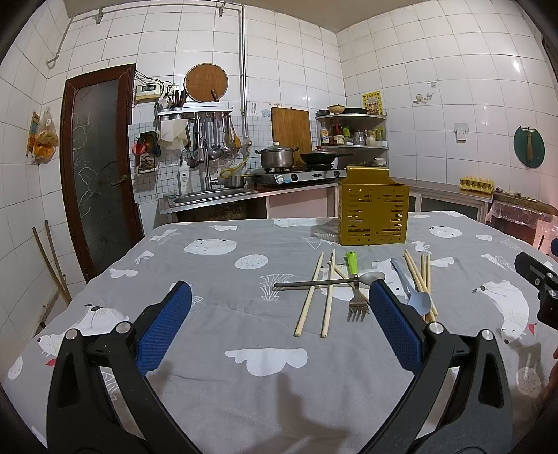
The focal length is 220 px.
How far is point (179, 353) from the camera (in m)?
0.179
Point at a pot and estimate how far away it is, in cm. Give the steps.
Position in the image: (277, 157)
Edge pixels: (260, 161), (294, 155)
Size in pixels = √((294 - 260)² + (161 - 155)²) = 35 px
Physical size ≈ 24.9 cm
Depth = focal length × physical size / size in pixels = 220 × 24.9 / 35 = 156.5 cm
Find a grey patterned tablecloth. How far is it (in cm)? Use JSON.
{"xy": [216, 314], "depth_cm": 25.0}
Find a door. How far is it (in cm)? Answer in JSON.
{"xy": [97, 174], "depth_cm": 116.3}
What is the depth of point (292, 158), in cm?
153.5
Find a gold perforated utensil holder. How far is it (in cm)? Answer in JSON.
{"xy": [372, 209], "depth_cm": 41.8}
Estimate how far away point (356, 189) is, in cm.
41.3
